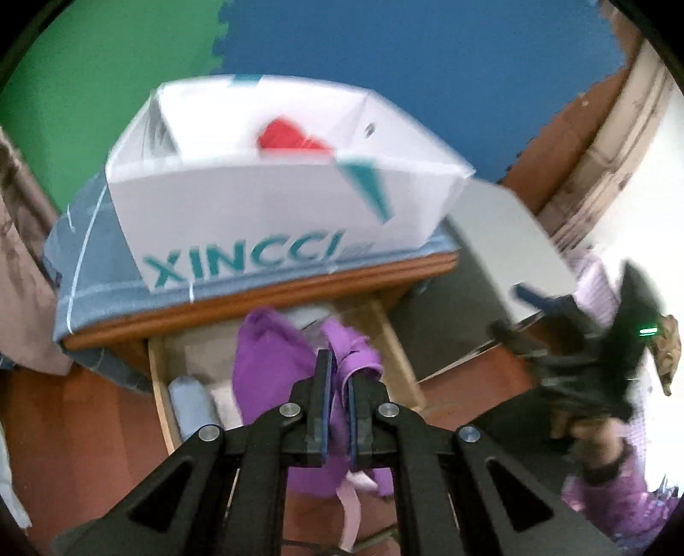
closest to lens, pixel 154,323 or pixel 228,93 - pixel 154,323
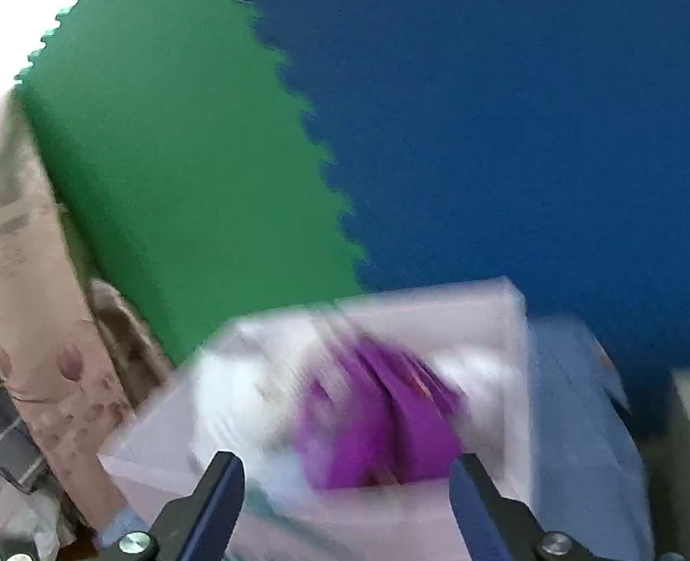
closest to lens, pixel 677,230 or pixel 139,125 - pixel 677,230
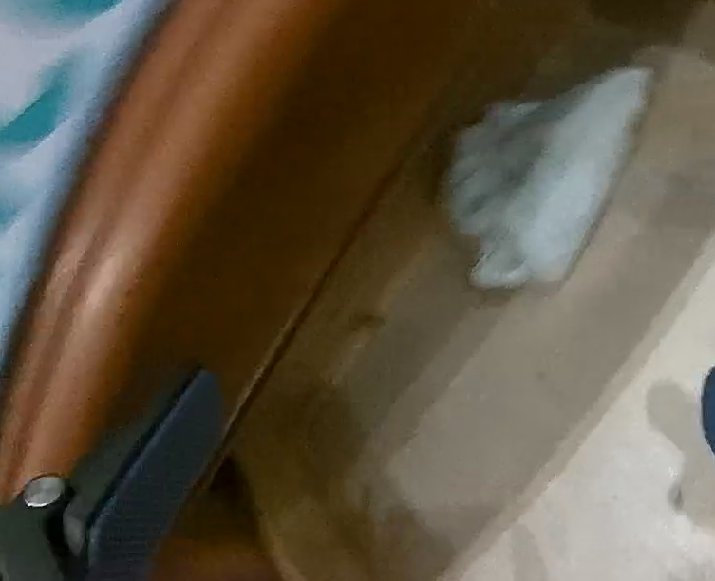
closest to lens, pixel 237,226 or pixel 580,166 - pixel 237,226
